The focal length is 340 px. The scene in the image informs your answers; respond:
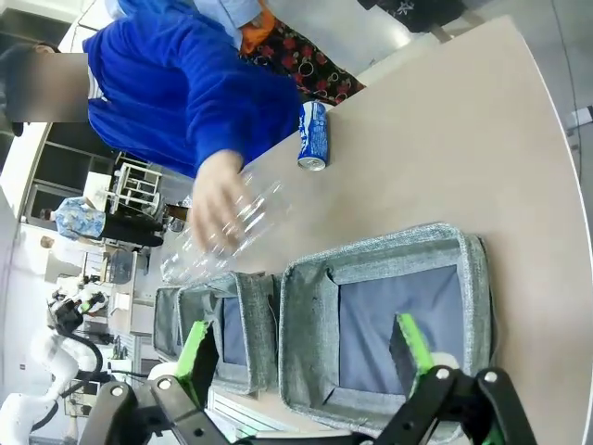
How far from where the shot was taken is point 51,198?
15.637 ft

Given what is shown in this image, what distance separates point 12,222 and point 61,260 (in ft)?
3.735

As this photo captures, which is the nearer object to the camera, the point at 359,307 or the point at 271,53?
the point at 359,307

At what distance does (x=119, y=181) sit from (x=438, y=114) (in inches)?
210.57

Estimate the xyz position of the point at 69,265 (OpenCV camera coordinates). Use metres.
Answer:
(-3.959, 0.637, 4.855)

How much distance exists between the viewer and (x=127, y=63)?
660mm

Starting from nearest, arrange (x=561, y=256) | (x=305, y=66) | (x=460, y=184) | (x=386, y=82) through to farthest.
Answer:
1. (x=561, y=256)
2. (x=460, y=184)
3. (x=386, y=82)
4. (x=305, y=66)

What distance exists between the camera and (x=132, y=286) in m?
2.097

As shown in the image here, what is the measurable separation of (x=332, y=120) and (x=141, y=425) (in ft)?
1.990

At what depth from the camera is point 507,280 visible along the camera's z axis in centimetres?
31.5

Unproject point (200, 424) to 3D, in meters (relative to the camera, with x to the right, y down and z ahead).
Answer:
(-0.027, 0.054, 0.079)

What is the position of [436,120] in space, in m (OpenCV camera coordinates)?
(0.198, -0.153, 0.427)

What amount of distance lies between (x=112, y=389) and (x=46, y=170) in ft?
21.505

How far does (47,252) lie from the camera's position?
461.9 cm

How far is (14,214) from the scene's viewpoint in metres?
4.147

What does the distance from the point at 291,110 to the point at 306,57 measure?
434mm

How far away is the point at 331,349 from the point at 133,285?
6.630 feet

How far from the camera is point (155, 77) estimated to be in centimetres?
69.7

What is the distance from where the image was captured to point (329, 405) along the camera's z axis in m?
0.453

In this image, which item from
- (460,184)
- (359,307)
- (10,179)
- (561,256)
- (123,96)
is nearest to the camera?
(561,256)

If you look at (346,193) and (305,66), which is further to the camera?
(305,66)

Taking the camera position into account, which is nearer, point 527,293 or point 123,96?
point 527,293

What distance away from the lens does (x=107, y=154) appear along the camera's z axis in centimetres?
554.2
